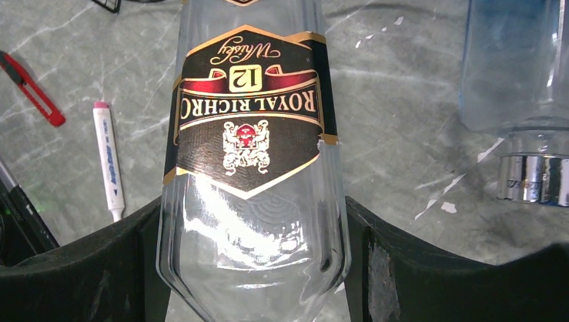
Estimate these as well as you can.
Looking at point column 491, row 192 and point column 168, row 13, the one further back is point column 168, row 13.
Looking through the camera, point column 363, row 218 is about 0.111 m away.
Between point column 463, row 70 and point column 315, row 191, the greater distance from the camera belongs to point column 463, row 70.
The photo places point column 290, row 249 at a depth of 0.106 m.
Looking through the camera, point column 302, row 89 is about 0.126 m away.
